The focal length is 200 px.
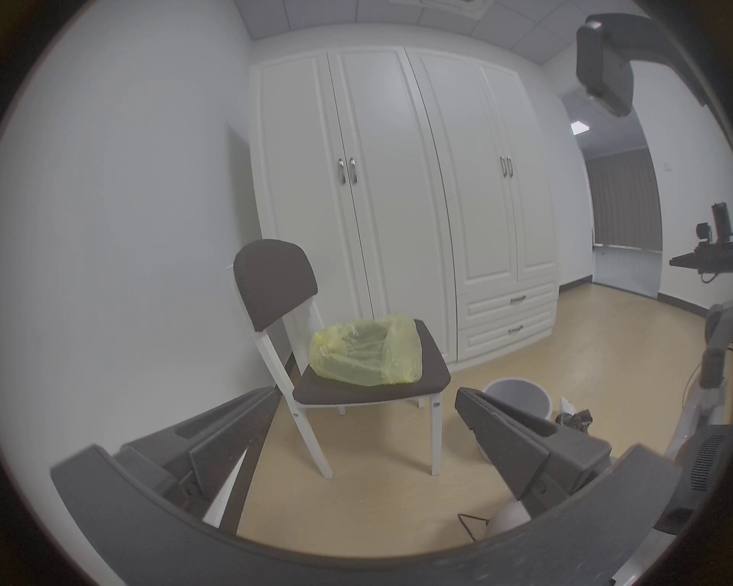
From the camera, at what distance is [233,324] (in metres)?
0.778

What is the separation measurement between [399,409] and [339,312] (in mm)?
526

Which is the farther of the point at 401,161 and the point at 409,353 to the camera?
the point at 401,161

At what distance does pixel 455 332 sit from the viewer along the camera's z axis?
0.928 metres

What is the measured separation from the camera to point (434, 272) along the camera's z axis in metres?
0.847

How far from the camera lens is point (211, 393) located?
1.742ft

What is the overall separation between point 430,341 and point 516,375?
0.712m

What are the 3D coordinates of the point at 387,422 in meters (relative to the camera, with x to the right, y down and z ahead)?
(0.089, 0.559, 0.766)

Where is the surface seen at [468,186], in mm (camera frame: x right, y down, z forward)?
(463, -487, 772)

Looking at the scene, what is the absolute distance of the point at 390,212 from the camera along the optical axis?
30.38 inches

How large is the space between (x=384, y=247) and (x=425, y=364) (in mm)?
515

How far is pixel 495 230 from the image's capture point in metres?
0.830

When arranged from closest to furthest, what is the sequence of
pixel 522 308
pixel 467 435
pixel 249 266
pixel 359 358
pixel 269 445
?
1. pixel 249 266
2. pixel 359 358
3. pixel 467 435
4. pixel 269 445
5. pixel 522 308

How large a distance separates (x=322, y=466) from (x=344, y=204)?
954 millimetres

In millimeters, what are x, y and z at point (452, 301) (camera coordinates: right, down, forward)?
(403, 34, 888)

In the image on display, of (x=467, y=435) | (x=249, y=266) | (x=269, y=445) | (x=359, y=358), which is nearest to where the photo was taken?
(x=249, y=266)

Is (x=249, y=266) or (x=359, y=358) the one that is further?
(x=359, y=358)

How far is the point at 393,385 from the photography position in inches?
15.56

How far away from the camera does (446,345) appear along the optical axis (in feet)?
3.085

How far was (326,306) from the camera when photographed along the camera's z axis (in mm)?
836

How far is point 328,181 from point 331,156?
110 millimetres

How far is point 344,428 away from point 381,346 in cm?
53.8
